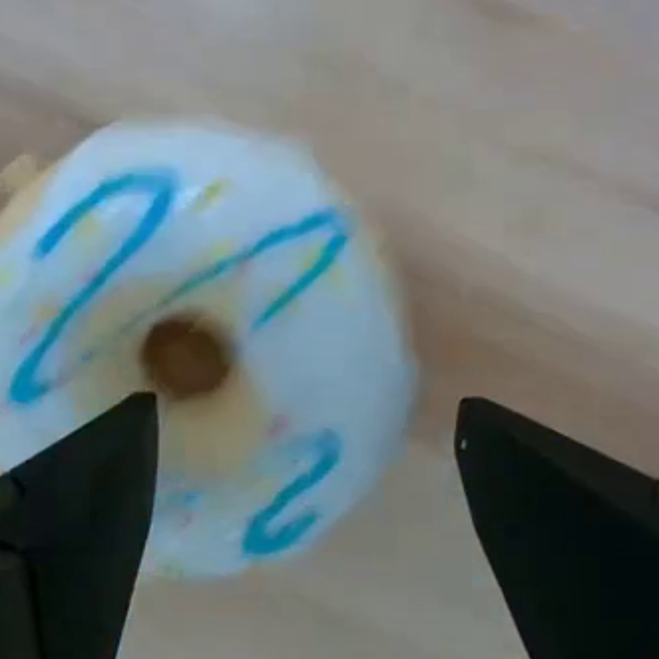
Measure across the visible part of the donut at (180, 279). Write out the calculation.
Actual size ≈ 8.1 cm
Opposite edges: (186, 122), (186, 574)
Size in pixels = 574 - 122 = 452 px
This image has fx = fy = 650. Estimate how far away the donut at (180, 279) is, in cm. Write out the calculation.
Distance = focal length · actual size / size in pixels = 650 · 8.1 / 452 = 11.6 cm
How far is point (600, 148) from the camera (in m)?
0.129
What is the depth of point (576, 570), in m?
0.073
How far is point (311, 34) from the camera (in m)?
0.126
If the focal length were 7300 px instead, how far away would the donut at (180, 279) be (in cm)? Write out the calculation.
Distance = focal length · actual size / size in pixels = 7300 · 8.1 / 452 = 130.8 cm
